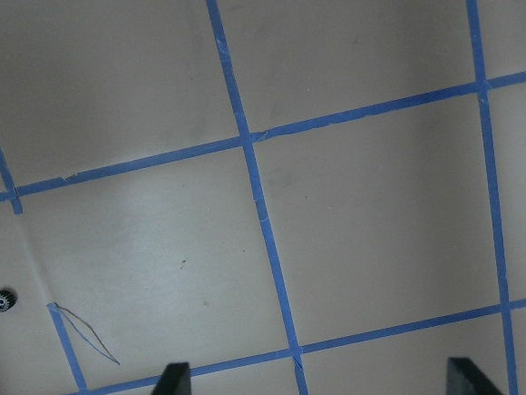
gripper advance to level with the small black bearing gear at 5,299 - 0.285 m.
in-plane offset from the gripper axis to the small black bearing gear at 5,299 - 0.313 m to the left / 0.061 m down.
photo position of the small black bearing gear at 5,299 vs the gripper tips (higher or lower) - Higher.
